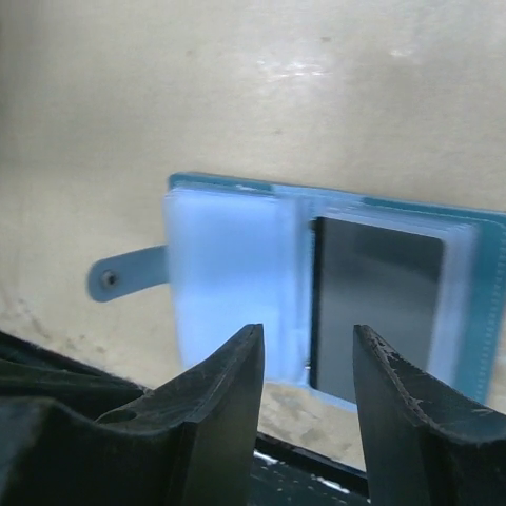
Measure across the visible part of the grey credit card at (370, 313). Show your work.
Physical size: about 5.2 cm
Endpoints: (313, 306), (434, 321)
Size in pixels = sqrt((434 - 313)^2 + (321 - 306)^2) = 122 px
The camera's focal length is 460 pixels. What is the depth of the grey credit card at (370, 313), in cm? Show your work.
Distance from the camera = focal length * physical size / size in pixels = 460 * 5.2 / 122 = 19.6 cm
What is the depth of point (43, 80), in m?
0.258
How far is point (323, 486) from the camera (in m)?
0.253
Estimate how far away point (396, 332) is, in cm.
18.8
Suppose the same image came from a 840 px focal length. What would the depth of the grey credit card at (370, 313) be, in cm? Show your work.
Distance from the camera = focal length * physical size / size in pixels = 840 * 5.2 / 122 = 35.8 cm
